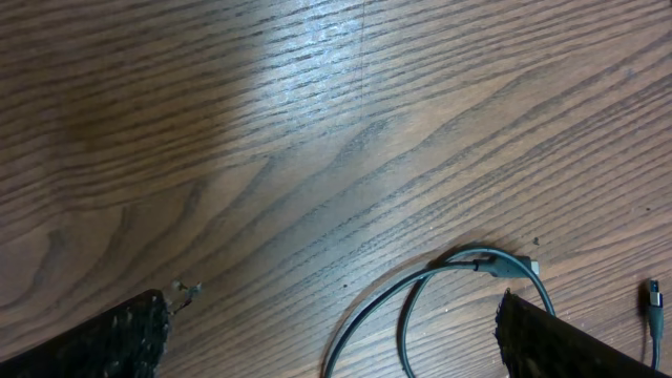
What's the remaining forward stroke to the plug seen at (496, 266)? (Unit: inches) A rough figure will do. Approximately 3 in.
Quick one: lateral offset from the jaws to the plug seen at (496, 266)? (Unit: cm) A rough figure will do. Right: 9 cm.
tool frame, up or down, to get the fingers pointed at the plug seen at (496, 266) Down.
